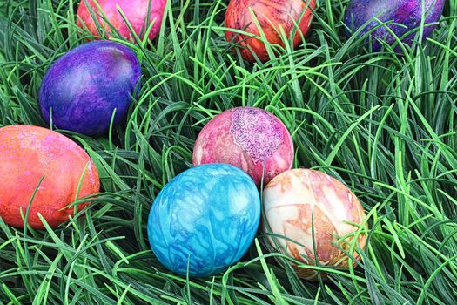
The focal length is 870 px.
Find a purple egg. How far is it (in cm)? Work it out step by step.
Location: (90, 87)
Edge pixels: (45, 119), (135, 55)
Size in the image = √((135 − 45)² + (119 − 55)²) = 110 px
Physical size ≈ 5.5 cm
Distance = focal length × physical size ÷ size in the image = 870 × 5.5 ÷ 110 = 43.5 cm
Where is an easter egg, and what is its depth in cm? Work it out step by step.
Location: (204, 220)
Edge pixels: (162, 263), (248, 176)
Size in the image = √((248 − 162)² + (263 − 176)²) = 122 px
Physical size ≈ 5.3 cm
Distance = focal length × physical size ÷ size in the image = 870 × 5.3 ÷ 122 = 37.8 cm
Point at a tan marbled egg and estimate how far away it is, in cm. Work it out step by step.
Location: (308, 209)
Edge pixels: (276, 176), (348, 263)
Size in the image = √((348 − 276)² + (263 − 176)²) = 113 px
Physical size ≈ 4.9 cm
Distance = focal length × physical size ÷ size in the image = 870 × 4.9 ÷ 113 = 37.7 cm
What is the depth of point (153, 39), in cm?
51.2
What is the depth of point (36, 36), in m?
0.523
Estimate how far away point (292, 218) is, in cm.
37.8
